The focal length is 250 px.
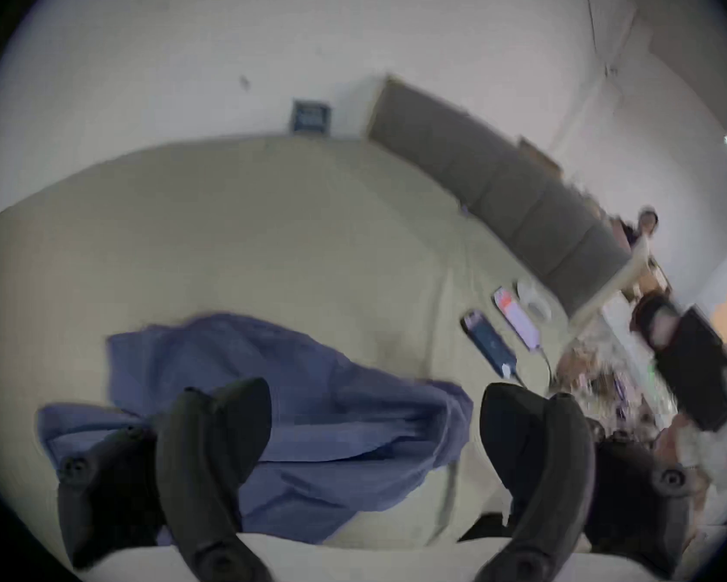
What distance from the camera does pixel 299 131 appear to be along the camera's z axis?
859mm

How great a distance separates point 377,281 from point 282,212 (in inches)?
9.62

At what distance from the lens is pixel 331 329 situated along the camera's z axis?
35.5cm

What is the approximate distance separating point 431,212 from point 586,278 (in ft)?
1.710

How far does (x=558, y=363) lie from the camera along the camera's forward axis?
494mm

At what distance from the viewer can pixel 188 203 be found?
0.402 meters

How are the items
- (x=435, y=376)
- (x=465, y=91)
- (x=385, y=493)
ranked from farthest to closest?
(x=465, y=91)
(x=435, y=376)
(x=385, y=493)

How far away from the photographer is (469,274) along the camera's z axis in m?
0.549

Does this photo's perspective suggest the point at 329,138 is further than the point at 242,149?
Yes

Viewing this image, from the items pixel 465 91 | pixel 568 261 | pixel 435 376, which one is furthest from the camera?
pixel 465 91

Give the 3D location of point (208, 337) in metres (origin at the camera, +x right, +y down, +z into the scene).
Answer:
(-0.194, 0.060, 0.267)

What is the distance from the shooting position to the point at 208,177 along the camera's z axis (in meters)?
0.474

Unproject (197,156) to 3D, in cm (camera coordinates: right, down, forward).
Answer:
(-47.6, -36.8, 52.0)

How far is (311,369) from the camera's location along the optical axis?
0.285 metres

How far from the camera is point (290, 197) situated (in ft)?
1.696

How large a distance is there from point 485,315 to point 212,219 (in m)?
0.595

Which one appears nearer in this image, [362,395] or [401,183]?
[362,395]

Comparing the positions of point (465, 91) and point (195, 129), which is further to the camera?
point (465, 91)

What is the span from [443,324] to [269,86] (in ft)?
3.120

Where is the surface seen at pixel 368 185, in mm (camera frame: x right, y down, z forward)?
(13, -304, 665)

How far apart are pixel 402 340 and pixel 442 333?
0.088m

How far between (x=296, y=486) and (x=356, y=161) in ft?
2.824

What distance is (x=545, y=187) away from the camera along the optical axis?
547 millimetres
